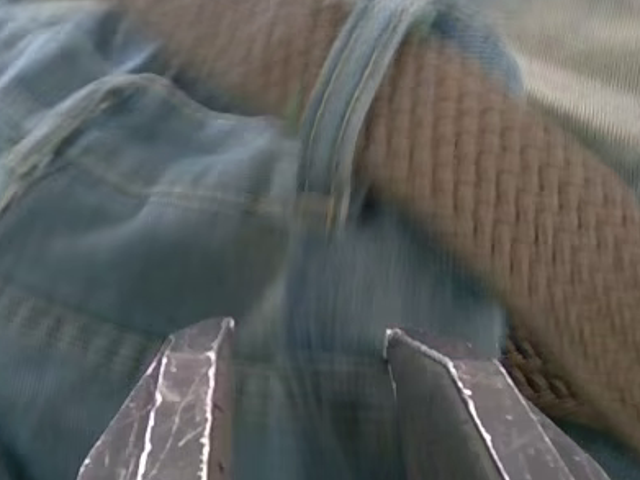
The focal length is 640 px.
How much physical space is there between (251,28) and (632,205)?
76 mm

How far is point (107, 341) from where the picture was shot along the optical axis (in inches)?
4.76

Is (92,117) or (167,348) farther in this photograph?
(92,117)

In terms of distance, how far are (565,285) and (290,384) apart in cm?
4.6

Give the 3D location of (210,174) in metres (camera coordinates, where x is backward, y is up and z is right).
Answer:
(-0.127, 0.013, -0.022)

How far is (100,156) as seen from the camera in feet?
0.460

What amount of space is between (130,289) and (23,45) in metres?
0.079

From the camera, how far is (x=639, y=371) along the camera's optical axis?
0.100 metres

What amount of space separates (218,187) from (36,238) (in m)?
0.043

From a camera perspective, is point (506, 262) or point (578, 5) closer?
point (506, 262)

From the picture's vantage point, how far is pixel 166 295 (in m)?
0.121

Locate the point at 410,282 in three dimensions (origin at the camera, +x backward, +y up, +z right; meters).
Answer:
(-0.105, -0.007, 0.014)

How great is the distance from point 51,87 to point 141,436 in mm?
116

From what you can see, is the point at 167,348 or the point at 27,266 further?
the point at 27,266

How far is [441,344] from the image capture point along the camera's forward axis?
0.272 feet

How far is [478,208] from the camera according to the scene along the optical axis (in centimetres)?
10.5

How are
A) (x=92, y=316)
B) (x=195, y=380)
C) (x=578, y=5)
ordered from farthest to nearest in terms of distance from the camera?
1. (x=578, y=5)
2. (x=92, y=316)
3. (x=195, y=380)

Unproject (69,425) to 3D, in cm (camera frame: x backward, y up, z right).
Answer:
(-11.5, -3.4, -4.6)

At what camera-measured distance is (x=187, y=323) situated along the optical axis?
0.117 meters

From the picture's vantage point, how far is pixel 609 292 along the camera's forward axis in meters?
0.103

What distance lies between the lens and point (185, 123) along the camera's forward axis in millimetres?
138

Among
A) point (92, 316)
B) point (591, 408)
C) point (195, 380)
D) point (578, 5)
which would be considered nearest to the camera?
point (195, 380)
